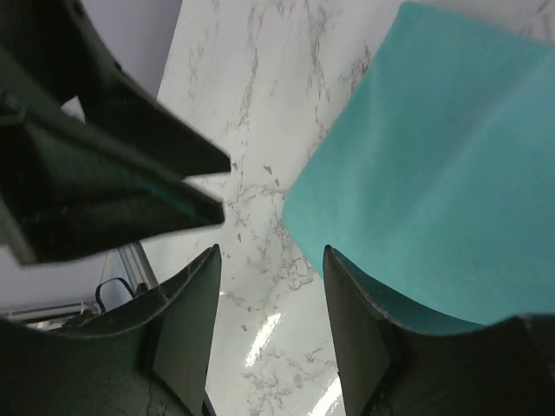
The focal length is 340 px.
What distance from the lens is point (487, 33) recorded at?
0.643 ft

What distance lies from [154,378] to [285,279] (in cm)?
27.7

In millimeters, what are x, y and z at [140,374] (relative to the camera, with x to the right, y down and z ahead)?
(-25, 30, 61)

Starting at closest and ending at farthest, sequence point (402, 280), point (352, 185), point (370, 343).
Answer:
point (370, 343) < point (402, 280) < point (352, 185)

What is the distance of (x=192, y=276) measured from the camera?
0.11m

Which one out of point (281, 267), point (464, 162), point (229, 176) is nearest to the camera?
point (464, 162)

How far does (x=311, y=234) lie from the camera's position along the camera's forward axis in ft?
0.91

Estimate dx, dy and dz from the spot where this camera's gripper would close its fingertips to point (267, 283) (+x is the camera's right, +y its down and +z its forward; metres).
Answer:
(-0.007, 0.059, 0.212)

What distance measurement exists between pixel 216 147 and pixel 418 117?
5.06 inches

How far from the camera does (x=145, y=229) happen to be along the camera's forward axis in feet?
0.51

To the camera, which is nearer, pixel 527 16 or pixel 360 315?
pixel 360 315

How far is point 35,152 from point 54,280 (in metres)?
0.79

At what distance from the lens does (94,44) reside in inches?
6.82

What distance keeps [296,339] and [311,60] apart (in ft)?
0.88

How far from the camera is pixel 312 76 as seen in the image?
31.8 cm

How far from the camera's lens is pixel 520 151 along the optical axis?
17.5cm

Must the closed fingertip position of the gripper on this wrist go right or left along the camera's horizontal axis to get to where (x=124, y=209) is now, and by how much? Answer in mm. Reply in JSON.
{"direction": "left", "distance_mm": 65}

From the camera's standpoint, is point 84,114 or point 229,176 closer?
point 84,114

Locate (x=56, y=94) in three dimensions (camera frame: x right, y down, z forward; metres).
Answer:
(-0.110, -0.057, 0.168)

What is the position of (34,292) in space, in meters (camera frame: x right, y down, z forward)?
(-0.553, 0.191, 0.767)

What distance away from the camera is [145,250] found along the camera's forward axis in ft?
2.07

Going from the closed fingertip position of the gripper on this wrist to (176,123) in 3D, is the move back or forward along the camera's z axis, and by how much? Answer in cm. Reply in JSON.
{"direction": "forward", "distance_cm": 4.4}

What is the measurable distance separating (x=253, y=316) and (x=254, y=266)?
56 millimetres

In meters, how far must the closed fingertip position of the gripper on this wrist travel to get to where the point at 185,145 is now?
0.09

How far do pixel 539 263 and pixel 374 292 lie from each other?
0.13 m

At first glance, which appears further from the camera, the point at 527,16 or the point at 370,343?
the point at 527,16

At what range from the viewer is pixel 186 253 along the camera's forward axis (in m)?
0.50
